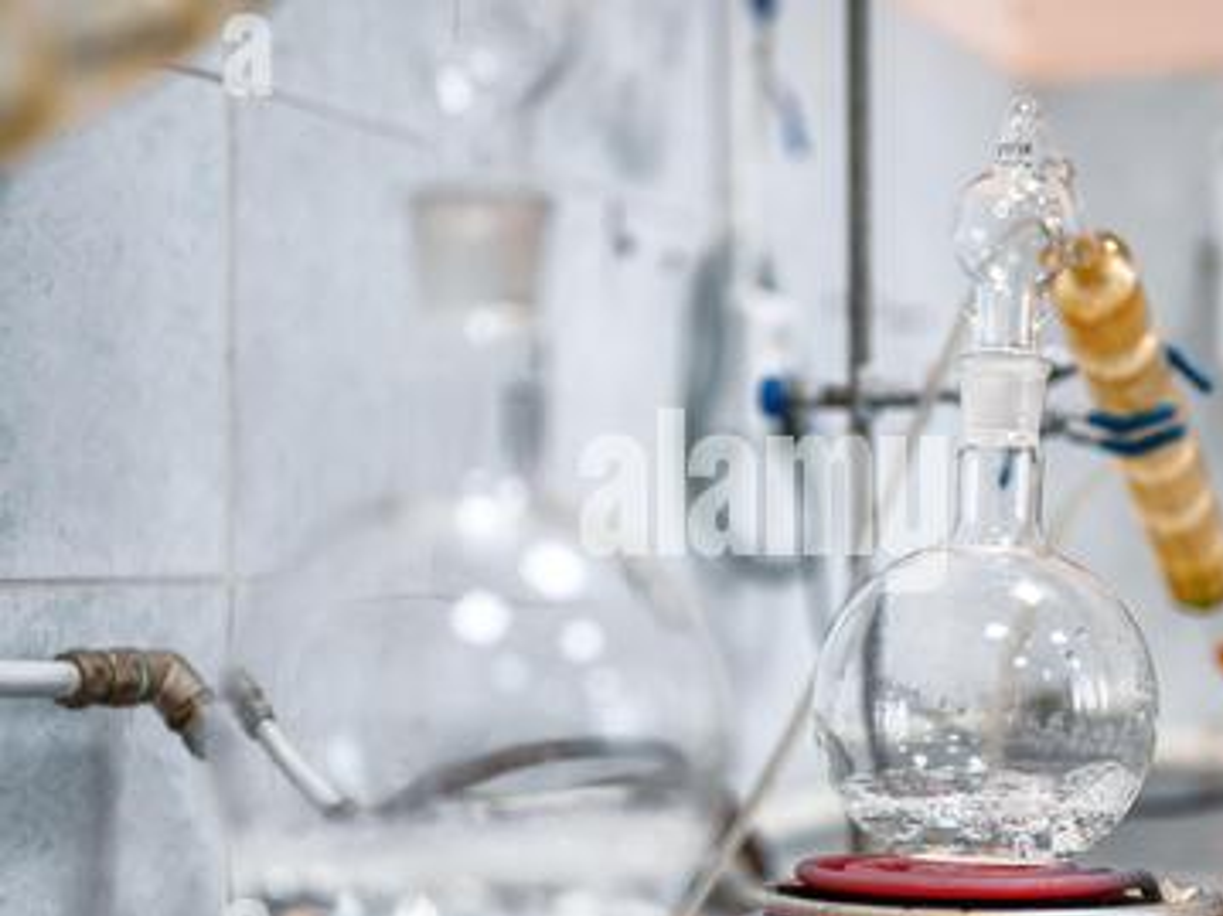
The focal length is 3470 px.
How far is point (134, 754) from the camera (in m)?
1.724
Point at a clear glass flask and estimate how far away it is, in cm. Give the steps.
Position in the image: (993, 607)
Endpoints: (979, 853), (1020, 110)
Size in the image = sqrt((1020 - 979)**2 + (853 - 110)**2) = 744 px
Real size ~ 32.7 cm
Distance = focal length * real size / size in the image = 3470 * 32.7 / 744 = 152.5 cm
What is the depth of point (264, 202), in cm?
184.8
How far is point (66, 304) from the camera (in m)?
1.693
